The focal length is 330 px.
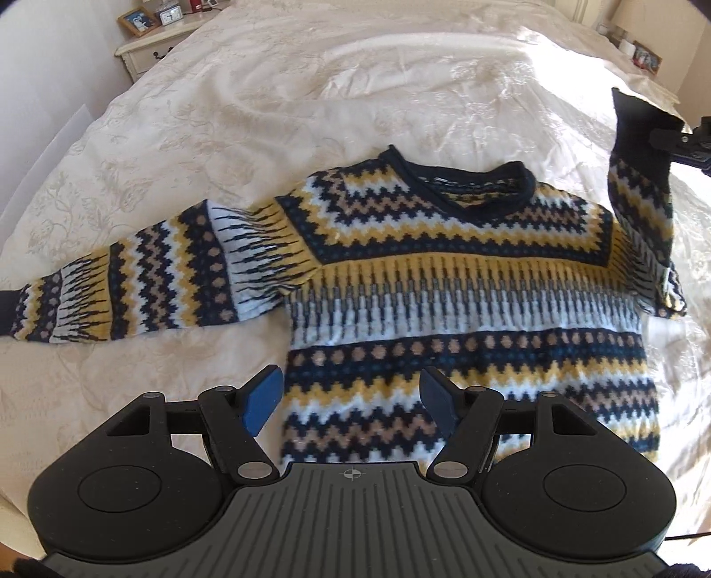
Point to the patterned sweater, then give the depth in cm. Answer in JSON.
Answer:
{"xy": [444, 284], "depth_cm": 29.5}

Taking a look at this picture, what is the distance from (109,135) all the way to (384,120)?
1.450 ft

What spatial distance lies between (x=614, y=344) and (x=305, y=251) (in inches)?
13.08

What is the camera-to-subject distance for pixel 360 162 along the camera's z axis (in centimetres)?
35.8

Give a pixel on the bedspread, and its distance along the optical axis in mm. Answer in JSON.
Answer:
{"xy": [266, 110], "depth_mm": 406}

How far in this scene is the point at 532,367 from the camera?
10.12 inches

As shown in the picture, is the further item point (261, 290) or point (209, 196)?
point (209, 196)

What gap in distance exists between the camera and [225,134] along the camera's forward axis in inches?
15.30

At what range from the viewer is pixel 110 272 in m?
0.286

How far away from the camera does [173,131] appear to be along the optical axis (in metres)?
0.406

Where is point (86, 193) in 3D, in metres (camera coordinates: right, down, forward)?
(-0.364, -0.141, 0.328)

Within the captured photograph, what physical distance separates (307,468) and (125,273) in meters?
0.328

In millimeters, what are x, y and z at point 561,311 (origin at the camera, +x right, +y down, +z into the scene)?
(207, 14, 281)

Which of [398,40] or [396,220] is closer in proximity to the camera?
[396,220]

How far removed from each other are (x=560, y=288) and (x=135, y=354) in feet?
1.386

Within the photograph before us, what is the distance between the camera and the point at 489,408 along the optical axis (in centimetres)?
8.5

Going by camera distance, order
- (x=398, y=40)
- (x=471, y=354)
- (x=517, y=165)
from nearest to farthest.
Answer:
(x=471, y=354), (x=517, y=165), (x=398, y=40)

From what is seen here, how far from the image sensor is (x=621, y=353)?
0.254m

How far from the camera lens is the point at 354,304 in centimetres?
28.6
